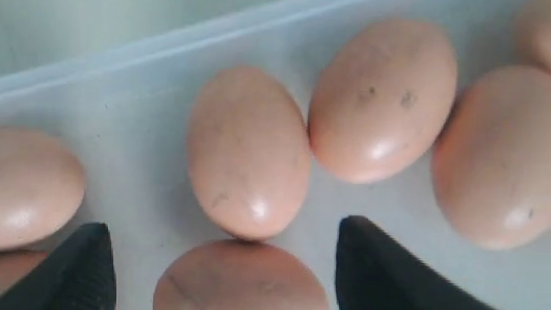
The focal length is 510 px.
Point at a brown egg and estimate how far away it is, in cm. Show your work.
Location: (383, 96)
Edges: (320, 163), (446, 37)
Apparent span = √((446 − 320)² + (163 − 37)²) = 178 px
True span ≈ 5.6 cm
Distance = focal length × true span ÷ apparent span = 510 × 5.6 ÷ 178 = 16.0 cm
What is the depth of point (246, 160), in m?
0.16
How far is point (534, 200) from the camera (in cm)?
15.4
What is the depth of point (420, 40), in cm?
16.3
